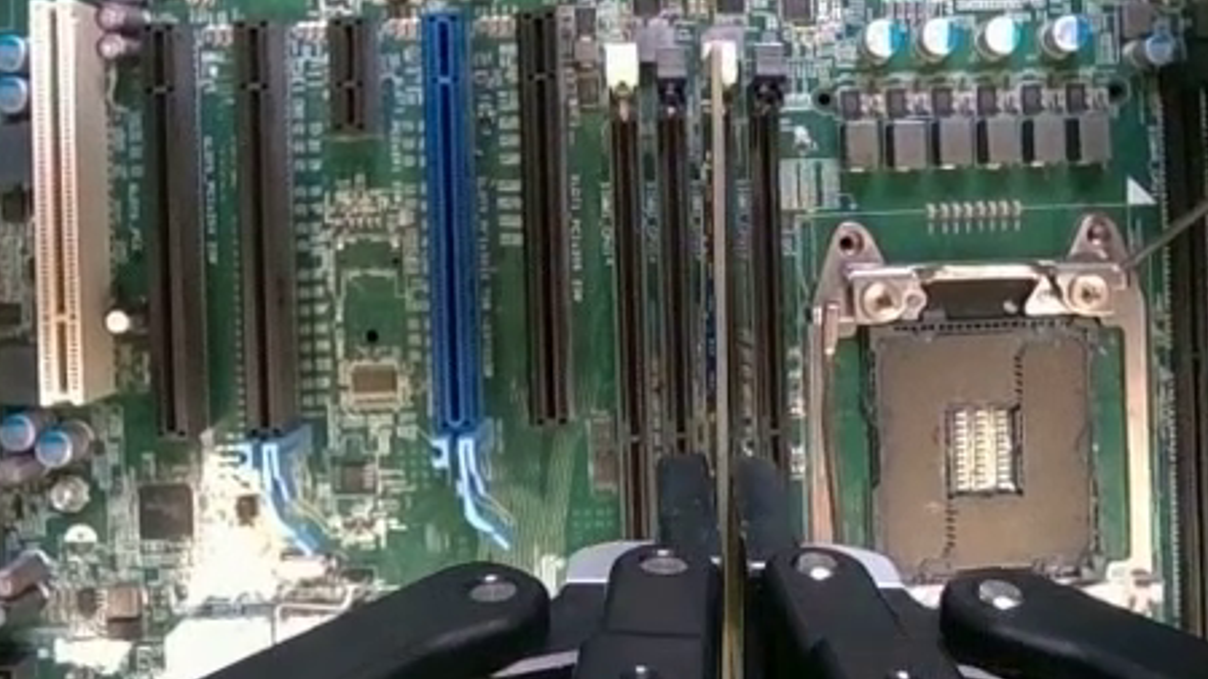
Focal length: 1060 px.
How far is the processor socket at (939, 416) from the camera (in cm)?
24.0
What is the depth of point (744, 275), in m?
0.235
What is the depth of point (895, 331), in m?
0.235
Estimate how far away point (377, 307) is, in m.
0.237
